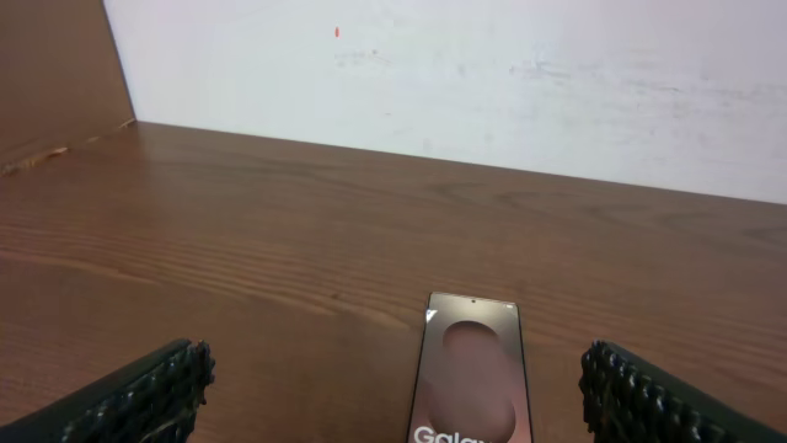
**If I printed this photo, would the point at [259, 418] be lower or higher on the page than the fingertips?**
lower

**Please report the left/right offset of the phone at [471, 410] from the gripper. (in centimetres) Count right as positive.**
+4.8

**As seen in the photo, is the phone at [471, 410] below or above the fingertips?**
below

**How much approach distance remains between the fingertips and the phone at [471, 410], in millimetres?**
104

